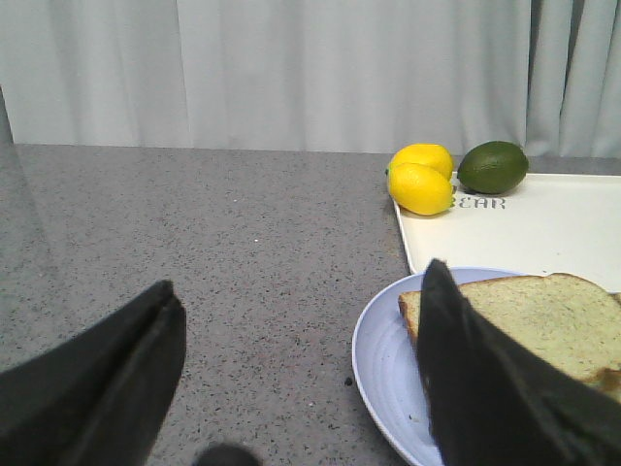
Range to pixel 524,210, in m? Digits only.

0.594

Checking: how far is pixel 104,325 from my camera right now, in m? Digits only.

0.085

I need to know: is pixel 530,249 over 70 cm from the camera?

No.

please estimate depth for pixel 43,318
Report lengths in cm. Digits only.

40.8

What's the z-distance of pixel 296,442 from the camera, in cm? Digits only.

30.6

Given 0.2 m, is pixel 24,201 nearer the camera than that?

No.

